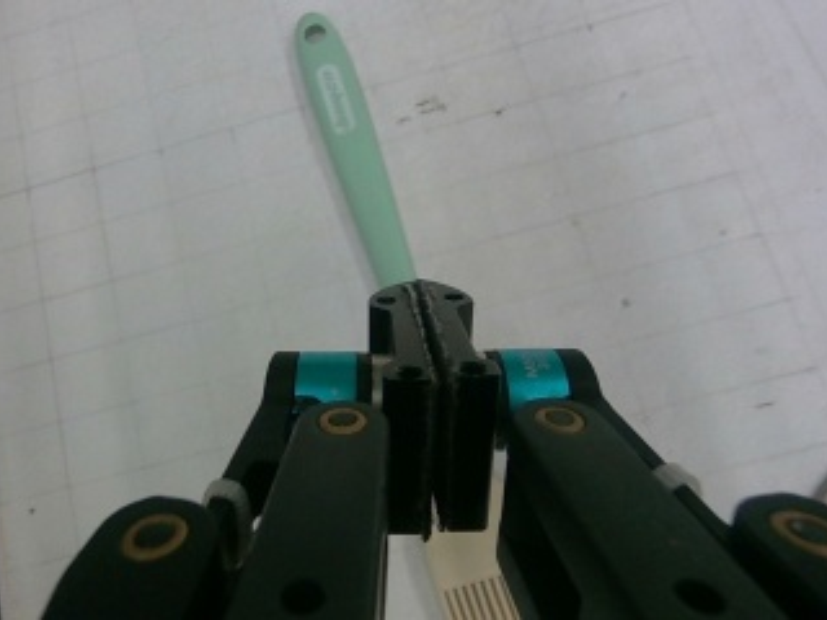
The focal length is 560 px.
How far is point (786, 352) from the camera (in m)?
0.153
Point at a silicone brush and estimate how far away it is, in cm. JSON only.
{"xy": [326, 71], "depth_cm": 18.1}
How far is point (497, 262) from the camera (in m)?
0.166
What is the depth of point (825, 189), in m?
0.159
